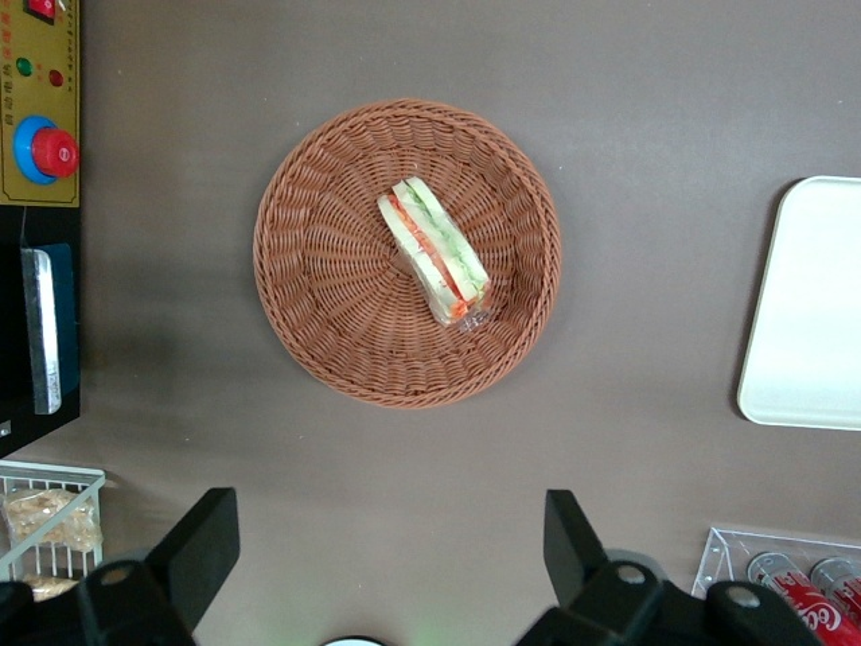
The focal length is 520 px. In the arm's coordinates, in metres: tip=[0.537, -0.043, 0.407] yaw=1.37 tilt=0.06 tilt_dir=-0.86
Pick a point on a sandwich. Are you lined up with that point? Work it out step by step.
Sandwich: at (450, 269)
Where the gripper would land: (433, 309)
Offset right in the image: about 0.016 m
Offset up in the image: about 0.040 m
Image right, in the arm's axes = (cos(yaw), sin(yaw)) = (cos(1.37), sin(1.37)) = (0.199, 0.980)
Image up, in the arm's axes = (-sin(yaw), cos(yaw)) = (-0.980, 0.199)
Move = offset right * image right + offset up * image up = 0.016 * (0.199, 0.980) + 0.040 * (-0.980, 0.199) = (-0.036, 0.024) m
Target = tip + move = (0.537, -0.043) + (-0.036, 0.024) = (0.501, -0.019) m
Length of the move = sqrt((-0.036)^2 + 0.024^2) = 0.043 m
Lined up (within 0.02 m)? 0.043 >= 0.02, so no
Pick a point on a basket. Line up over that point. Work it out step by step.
Basket: at (345, 306)
Where the gripper would land: (433, 309)
Offset right in the image: about -0.095 m
Offset up in the image: about -0.007 m
Image right, in the arm's axes = (cos(yaw), sin(yaw)) = (cos(1.37), sin(1.37)) = (0.199, 0.980)
Image up, in the arm's axes = (-sin(yaw), cos(yaw)) = (-0.980, 0.199)
Move = offset right * image right + offset up * image up = -0.095 * (0.199, 0.980) + (-0.007) * (-0.980, 0.199) = (-0.012, -0.094) m
Target = tip + move = (0.537, -0.043) + (-0.012, -0.094) = (0.525, -0.137) m
Length of the move = sqrt((-0.012)^2 + (-0.094)^2) = 0.095 m
Already lined up (within 0.02 m)? 0.095 >= 0.02, so no
